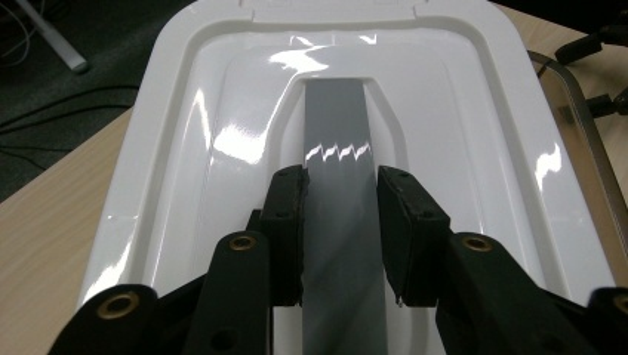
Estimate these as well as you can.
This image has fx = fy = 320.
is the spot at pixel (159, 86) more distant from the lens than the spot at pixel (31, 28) nope
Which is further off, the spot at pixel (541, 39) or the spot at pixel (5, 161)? The spot at pixel (5, 161) is deeper.
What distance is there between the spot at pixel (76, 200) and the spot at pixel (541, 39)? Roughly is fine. approx 0.58 metres
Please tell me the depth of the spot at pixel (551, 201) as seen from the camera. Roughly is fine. 0.11 metres, roughly.
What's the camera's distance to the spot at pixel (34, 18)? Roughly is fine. Approximately 1.43 metres.
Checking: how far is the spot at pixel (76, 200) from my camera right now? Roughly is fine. 0.34 metres, roughly.
